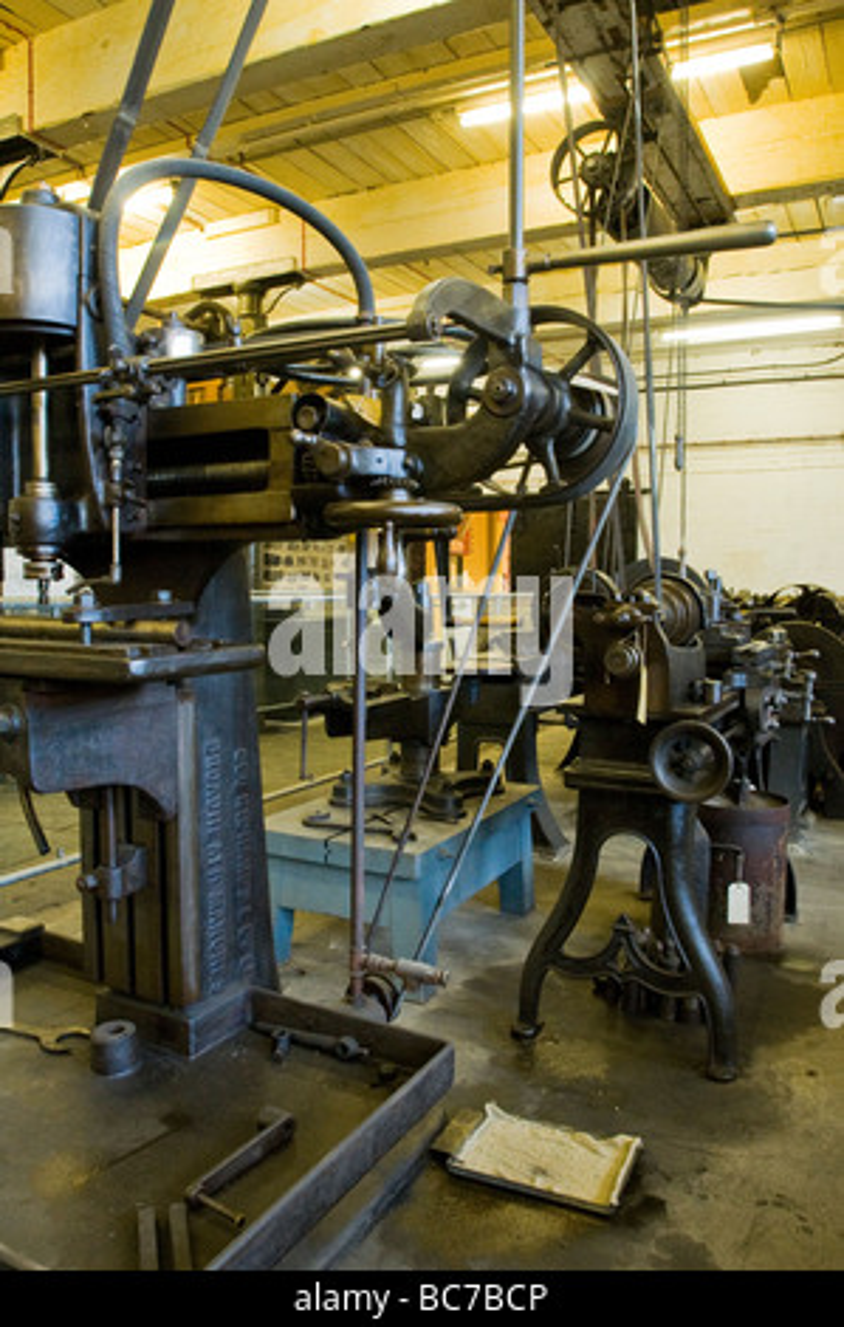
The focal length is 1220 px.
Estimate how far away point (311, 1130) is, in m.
2.576
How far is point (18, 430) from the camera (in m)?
2.826
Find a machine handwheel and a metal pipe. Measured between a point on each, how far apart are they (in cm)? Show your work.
Machine handwheel: at (580, 410), depth: about 278.3 cm
Metal pipe: at (357, 786), depth: about 244.8 cm
Offset across the image: about 95.9 cm
Depth offset = 278.3 - 244.8 = 33.5 cm
Straight-line distance = sqrt(offset across the image^2 + depth offset^2) = sqrt(95.9^2 + 33.5^2) = 101.6 cm
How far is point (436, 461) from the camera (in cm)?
258.2
